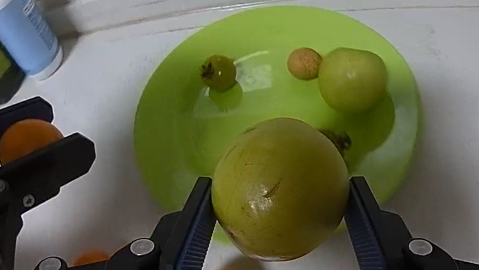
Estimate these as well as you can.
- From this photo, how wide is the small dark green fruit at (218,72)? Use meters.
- It's about 0.029m across.
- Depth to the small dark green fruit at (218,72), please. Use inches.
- That's 10.0in.
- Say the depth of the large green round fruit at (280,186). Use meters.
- It's about 0.096m away.
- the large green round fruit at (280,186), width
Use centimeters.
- Maybe 4.7cm.
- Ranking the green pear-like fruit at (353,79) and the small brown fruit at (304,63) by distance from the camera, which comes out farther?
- The small brown fruit.
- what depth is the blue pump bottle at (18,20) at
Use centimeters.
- I'd estimate 26.1cm.
